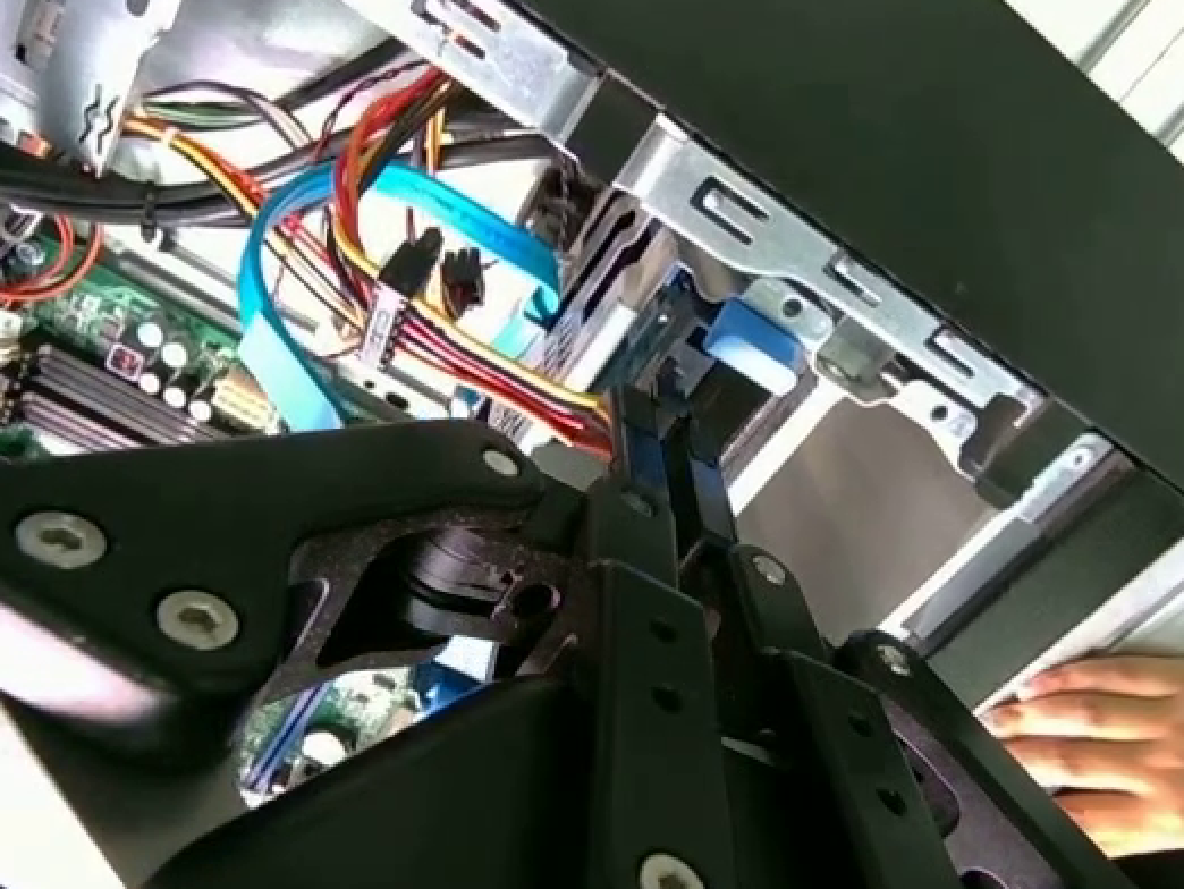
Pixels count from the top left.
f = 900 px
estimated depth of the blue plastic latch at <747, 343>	15 cm
